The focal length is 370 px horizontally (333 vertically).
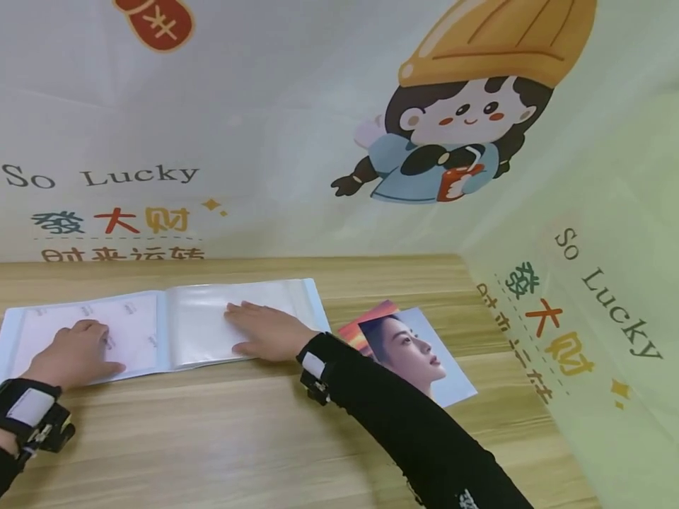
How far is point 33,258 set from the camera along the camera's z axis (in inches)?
21.50

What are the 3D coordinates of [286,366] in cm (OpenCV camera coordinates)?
(-8.0, 18.6, 54.1)

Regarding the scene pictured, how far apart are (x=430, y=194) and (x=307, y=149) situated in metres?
0.24

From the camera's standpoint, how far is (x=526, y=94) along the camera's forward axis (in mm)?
468

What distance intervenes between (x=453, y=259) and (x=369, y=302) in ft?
0.80

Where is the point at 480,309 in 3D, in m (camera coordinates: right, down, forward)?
(0.263, 0.116, 0.711)

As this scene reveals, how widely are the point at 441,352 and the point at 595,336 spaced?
0.21m

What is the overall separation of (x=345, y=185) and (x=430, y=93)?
0.558 feet

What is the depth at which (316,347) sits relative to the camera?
0.45 m

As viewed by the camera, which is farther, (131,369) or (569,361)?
(569,361)

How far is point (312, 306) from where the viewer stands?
620 mm

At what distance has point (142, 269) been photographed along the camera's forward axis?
595 millimetres

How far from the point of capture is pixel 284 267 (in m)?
0.67

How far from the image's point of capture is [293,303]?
61.1 cm

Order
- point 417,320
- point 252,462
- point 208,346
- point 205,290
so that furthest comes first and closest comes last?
point 417,320 > point 205,290 > point 208,346 > point 252,462

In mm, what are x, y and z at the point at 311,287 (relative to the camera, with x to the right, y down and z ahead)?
(-51, 65, 647)

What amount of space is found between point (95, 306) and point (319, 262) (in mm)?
379

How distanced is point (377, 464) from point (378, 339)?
196 millimetres

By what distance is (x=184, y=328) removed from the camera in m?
0.52

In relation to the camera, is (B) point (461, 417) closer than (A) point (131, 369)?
No

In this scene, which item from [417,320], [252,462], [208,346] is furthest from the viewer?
[417,320]

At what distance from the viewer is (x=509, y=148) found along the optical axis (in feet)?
1.82
